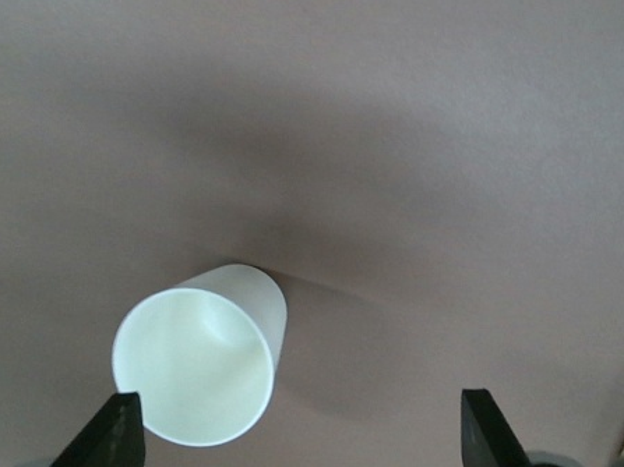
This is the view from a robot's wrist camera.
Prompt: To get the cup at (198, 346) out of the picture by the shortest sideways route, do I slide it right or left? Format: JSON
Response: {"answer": "left"}

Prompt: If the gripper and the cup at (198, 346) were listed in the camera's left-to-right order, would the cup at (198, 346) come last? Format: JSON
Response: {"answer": "no"}

